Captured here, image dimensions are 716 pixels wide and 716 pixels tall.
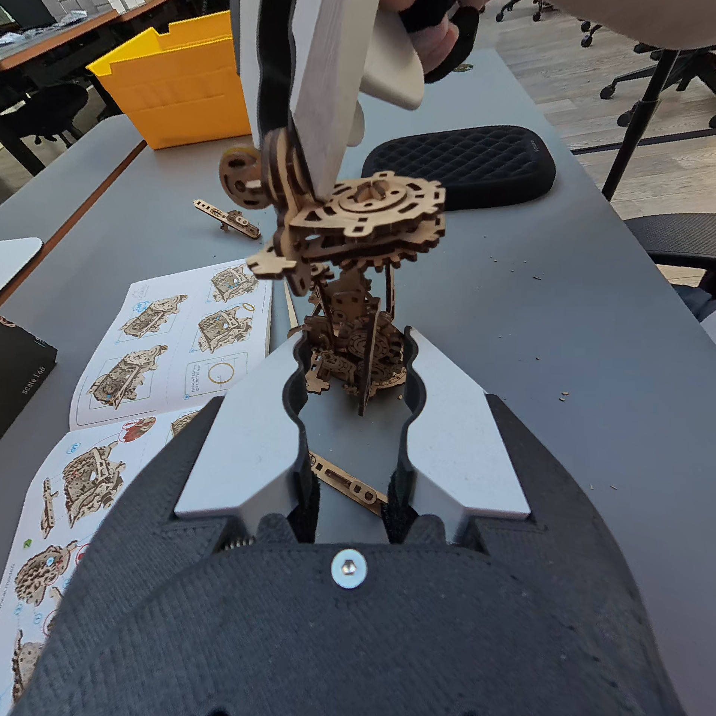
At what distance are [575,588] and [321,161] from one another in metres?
0.12

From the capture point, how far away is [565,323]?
7.86 inches

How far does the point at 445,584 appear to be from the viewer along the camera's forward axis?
0.05m

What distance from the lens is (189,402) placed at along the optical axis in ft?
0.67

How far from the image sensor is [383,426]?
0.591 feet

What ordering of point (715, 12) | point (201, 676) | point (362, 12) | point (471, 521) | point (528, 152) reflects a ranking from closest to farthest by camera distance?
1. point (201, 676)
2. point (471, 521)
3. point (362, 12)
4. point (715, 12)
5. point (528, 152)

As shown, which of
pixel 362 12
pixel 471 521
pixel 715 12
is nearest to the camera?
pixel 471 521

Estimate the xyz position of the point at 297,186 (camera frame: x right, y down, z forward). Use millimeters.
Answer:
(-21, -59, 104)

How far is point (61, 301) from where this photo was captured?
0.29m

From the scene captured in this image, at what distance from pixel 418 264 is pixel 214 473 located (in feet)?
0.74

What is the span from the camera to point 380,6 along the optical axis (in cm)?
10.6

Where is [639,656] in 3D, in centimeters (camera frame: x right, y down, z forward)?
(4.1, 4.3, 4.3)

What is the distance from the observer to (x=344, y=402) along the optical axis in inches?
7.55

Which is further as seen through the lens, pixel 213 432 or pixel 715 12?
pixel 715 12

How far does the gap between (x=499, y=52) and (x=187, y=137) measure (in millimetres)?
3548

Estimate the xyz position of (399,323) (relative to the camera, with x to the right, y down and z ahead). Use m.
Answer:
(0.031, -0.026, 0.221)

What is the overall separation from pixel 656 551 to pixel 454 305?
164mm

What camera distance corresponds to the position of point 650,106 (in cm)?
60.9

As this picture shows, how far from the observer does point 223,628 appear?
0.145 feet

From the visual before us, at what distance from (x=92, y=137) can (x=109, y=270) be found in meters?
0.47

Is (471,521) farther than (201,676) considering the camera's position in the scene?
Yes

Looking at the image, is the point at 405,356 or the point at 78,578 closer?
the point at 78,578
